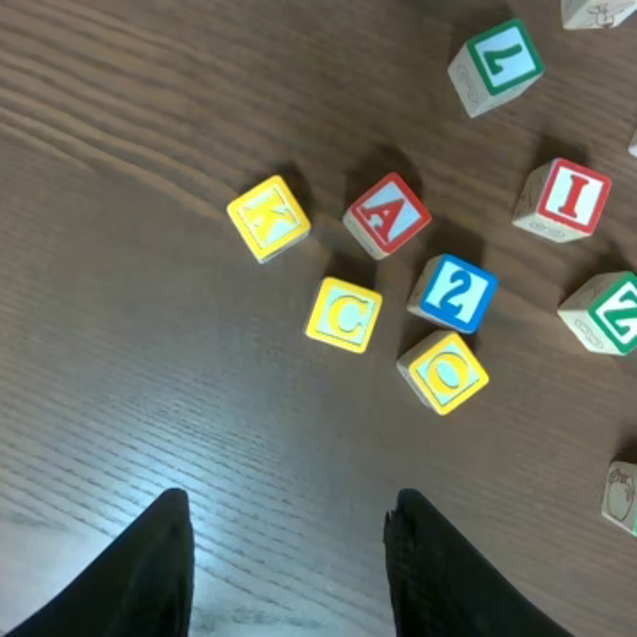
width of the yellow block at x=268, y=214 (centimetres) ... 3.0
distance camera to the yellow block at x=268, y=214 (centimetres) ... 27.1
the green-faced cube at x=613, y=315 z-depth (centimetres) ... 27.4
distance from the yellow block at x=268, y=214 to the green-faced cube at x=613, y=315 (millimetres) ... 172
